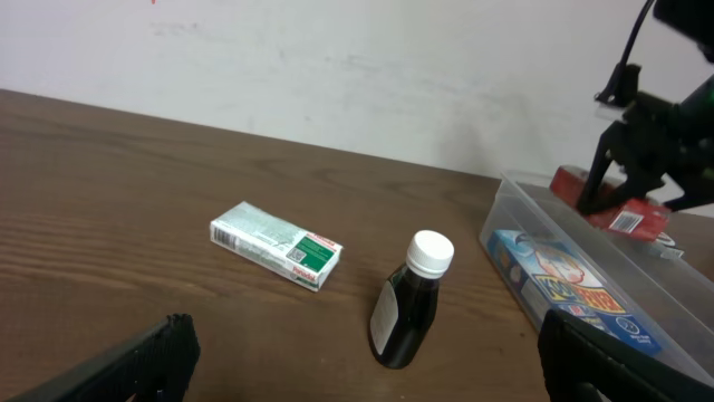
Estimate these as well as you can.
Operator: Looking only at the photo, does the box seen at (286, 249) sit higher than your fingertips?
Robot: Yes
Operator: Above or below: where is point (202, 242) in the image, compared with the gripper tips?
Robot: Above
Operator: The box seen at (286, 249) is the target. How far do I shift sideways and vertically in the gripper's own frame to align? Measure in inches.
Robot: Left 3 in / down 5 in
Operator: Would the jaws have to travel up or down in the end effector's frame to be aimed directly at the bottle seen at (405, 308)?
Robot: Down
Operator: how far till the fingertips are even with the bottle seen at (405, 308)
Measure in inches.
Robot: Roughly 5 in
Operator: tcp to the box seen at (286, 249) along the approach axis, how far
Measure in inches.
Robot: Roughly 8 in
